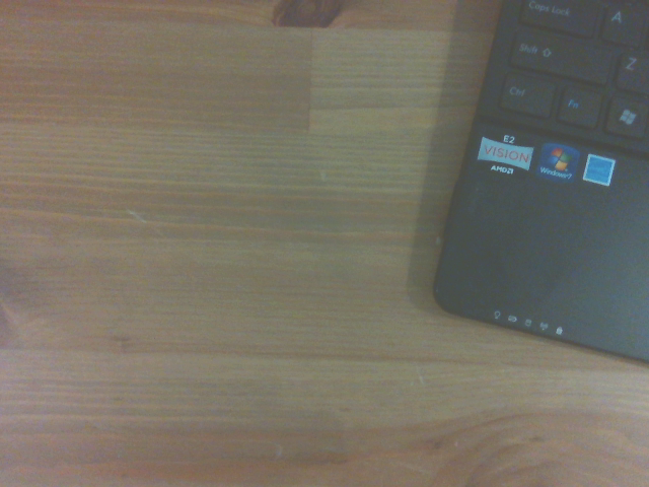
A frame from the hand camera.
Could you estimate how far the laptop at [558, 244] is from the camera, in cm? About 23.5 cm
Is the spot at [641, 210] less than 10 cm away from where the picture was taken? Nope
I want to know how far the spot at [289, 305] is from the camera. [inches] About 9.6 in
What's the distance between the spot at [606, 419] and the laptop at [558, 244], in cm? About 6.9 cm
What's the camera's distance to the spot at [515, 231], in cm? About 23.6 cm
